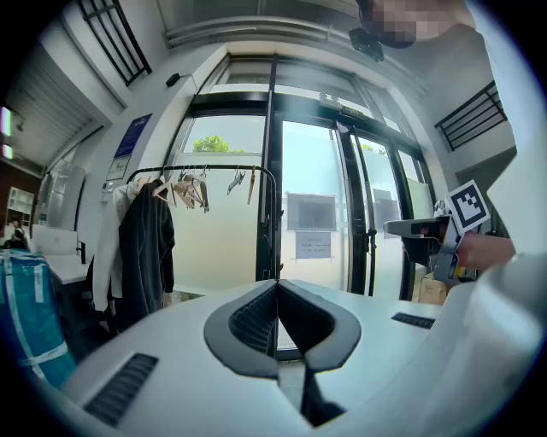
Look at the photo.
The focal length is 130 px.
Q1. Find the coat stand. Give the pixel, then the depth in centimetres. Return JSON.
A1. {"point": [218, 167], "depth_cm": 67.4}

